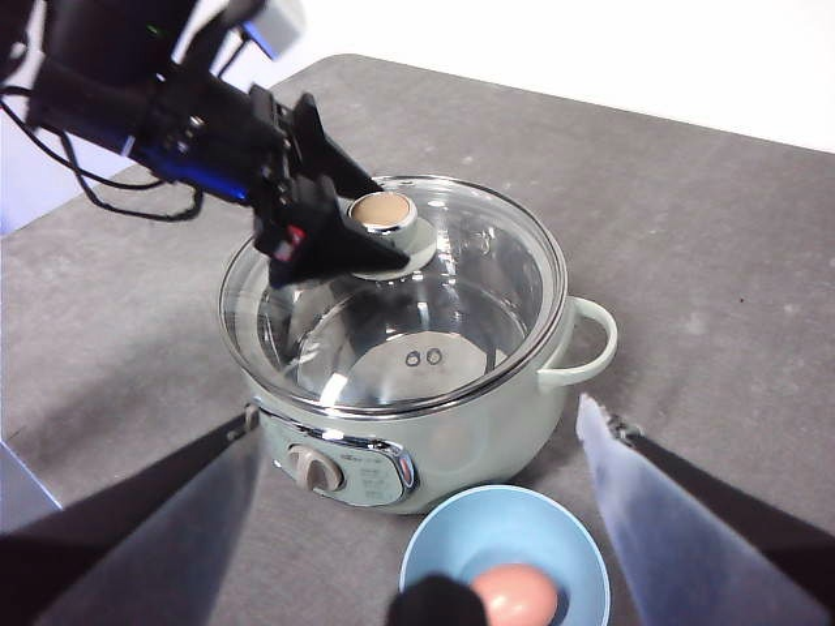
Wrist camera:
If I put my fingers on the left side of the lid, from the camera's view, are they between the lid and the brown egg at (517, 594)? no
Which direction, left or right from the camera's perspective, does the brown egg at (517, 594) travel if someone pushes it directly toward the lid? left
